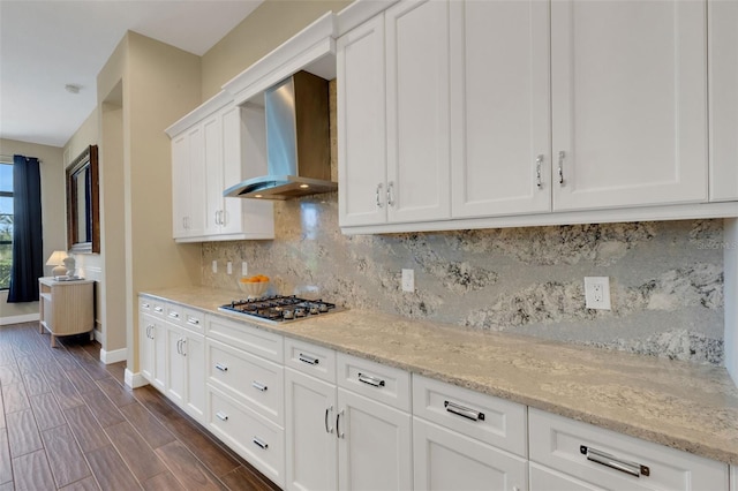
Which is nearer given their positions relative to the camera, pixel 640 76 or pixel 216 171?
pixel 640 76

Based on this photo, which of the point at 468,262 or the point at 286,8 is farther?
the point at 286,8

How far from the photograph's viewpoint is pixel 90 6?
293 centimetres

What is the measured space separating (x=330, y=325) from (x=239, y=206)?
4.68ft

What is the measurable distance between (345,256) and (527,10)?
5.08 ft

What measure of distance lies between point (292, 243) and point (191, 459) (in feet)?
4.96

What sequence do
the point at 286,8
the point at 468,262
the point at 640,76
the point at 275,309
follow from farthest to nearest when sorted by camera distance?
1. the point at 286,8
2. the point at 275,309
3. the point at 468,262
4. the point at 640,76

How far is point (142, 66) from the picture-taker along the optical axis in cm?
334

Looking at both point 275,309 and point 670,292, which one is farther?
point 275,309

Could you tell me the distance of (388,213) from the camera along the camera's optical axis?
168cm

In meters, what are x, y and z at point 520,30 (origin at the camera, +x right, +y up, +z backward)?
(0.54, 0.76, -1.25)

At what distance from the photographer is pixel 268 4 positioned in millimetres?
2906

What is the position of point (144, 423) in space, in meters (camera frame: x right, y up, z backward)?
(-1.67, -1.32, -2.62)

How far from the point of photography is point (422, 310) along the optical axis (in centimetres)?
188

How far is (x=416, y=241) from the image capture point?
6.30ft

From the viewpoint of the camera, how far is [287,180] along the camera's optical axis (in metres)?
2.01

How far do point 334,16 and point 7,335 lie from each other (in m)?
6.77

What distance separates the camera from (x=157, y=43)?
11.3ft

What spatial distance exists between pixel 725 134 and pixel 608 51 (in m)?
0.40

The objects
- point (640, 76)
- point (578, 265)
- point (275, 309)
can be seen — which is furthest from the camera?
point (275, 309)

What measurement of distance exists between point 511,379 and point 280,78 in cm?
212

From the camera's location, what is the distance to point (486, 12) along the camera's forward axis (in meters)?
1.33

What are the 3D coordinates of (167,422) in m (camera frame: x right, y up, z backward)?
(-1.50, -1.32, -2.64)
